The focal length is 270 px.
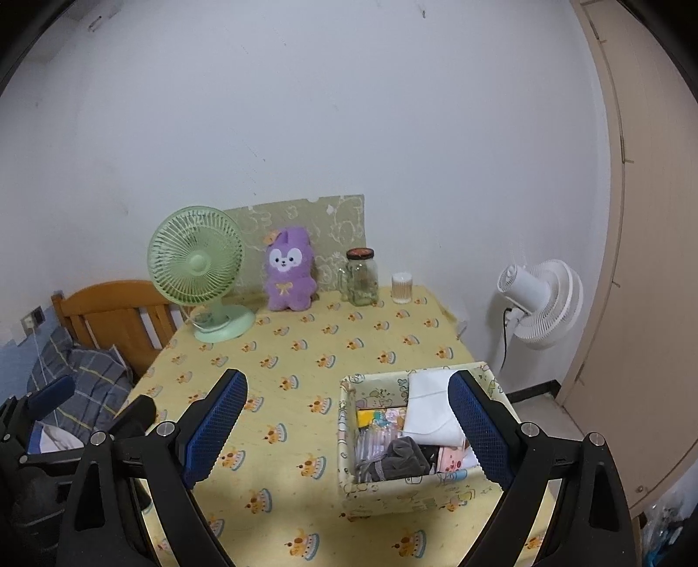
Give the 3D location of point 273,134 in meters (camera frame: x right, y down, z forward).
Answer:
(-0.199, -0.444, 0.610)

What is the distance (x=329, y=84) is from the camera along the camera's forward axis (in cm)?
55.3

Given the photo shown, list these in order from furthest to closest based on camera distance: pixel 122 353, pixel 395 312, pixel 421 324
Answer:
pixel 122 353 → pixel 395 312 → pixel 421 324

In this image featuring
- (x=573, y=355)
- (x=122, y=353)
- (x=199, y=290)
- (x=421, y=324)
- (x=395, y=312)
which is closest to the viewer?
(x=199, y=290)

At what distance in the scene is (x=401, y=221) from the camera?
735 mm

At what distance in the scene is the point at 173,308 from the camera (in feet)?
2.616

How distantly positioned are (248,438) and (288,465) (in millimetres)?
82

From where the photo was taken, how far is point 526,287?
632 millimetres

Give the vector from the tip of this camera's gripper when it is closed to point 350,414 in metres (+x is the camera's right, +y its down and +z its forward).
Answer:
(0.002, 0.096, 0.160)

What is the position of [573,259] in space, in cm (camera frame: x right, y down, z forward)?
(92.1, -15.9, 79.5)

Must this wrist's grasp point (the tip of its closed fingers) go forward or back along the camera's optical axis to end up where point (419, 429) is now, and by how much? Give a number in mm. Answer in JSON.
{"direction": "forward", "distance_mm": 129}

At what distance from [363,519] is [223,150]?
854mm

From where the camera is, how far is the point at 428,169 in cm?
67.1

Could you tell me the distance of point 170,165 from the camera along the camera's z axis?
609 millimetres

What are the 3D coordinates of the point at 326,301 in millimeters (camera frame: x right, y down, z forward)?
(-56, 6, 747)

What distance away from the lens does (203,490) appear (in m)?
0.253

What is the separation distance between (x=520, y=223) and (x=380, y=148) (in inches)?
20.53

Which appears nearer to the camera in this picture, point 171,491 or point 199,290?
point 171,491

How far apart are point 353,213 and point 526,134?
0.649 meters

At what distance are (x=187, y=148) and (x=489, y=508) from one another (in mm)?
1012

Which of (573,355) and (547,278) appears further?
(573,355)

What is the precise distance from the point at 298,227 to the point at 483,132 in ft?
2.062

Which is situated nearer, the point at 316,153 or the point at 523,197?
the point at 316,153

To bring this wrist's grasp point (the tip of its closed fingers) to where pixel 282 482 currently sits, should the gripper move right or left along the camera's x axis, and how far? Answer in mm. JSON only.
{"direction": "left", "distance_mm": 84}

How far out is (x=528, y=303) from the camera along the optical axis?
650 mm

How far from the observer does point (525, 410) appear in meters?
1.102

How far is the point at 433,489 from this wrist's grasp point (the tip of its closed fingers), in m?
0.172
